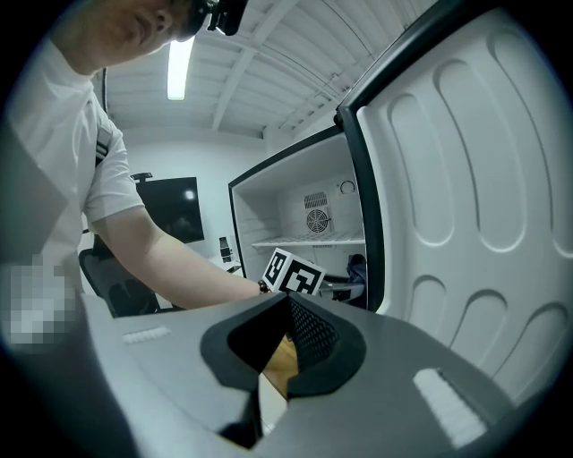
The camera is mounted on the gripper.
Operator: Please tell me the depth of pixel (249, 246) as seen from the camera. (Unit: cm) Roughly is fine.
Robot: 45
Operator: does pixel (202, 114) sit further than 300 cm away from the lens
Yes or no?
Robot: No.
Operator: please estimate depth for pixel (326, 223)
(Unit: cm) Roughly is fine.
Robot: 45
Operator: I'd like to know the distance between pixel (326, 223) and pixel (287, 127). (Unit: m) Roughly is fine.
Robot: 2.75
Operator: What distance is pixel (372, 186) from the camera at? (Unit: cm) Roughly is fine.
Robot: 14
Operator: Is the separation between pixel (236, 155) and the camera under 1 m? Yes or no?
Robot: No.
